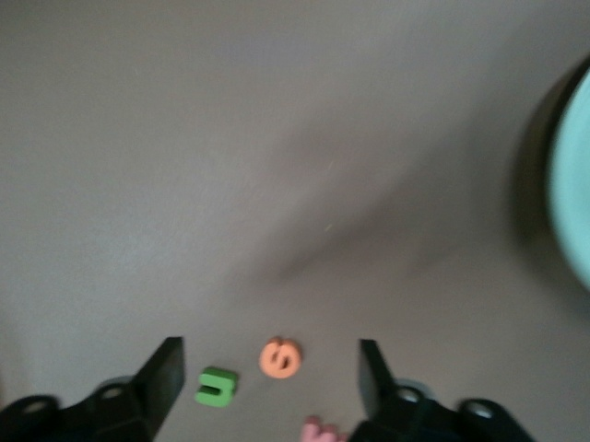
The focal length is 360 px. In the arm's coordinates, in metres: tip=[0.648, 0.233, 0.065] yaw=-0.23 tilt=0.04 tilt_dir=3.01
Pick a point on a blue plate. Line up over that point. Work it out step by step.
Blue plate: at (568, 184)
Where the gripper would land: (284, 297)
Offset right in the picture ≈ 0.168 m
Offset up in the picture ≈ 0.074 m
Picture right, in the arm's axes = (cos(yaw), sin(yaw)) = (cos(-0.23), sin(-0.23)) = (0.974, -0.228)
Picture up, in the arm's axes = (-sin(yaw), cos(yaw)) = (0.228, 0.974)
Move = offset right · picture right + offset up · picture up = 0.168 · (0.974, -0.228) + 0.074 · (0.228, 0.974) = (0.181, 0.034) m
Goal = tip + move = (0.648, 0.233) + (0.181, 0.034) = (0.829, 0.267) m
Length of the move = √(0.181² + 0.034²) = 0.184 m
Already lined up (within 0.02 m)? 0.184 ≥ 0.02, so no
